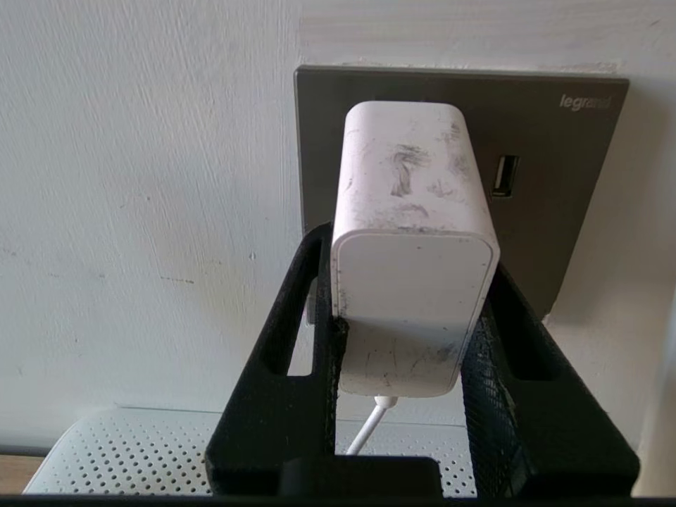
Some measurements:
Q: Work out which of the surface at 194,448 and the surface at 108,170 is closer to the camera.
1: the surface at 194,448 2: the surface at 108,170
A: 2
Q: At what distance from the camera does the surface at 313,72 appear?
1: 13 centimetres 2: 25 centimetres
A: 1
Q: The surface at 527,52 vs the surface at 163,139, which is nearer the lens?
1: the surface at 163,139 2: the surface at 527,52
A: 2
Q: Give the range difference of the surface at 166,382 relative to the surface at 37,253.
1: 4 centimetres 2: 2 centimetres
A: 1
